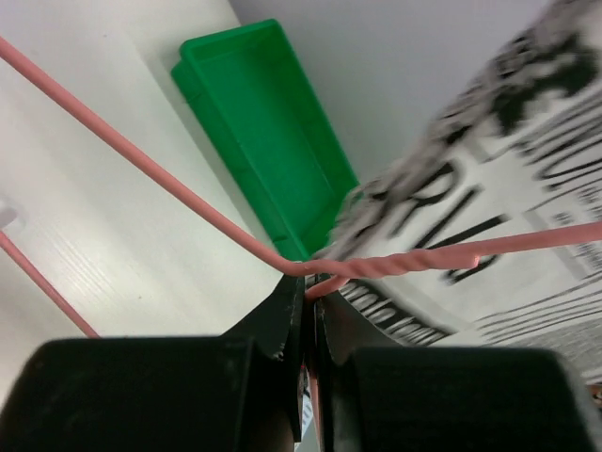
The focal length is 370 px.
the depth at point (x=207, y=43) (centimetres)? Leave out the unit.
51.8
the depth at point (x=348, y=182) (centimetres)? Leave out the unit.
75.0
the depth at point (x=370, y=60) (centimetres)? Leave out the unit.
64.3
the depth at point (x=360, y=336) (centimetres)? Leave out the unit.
8.0
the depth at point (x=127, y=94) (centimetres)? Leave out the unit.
46.7
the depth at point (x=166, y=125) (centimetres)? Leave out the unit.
50.3
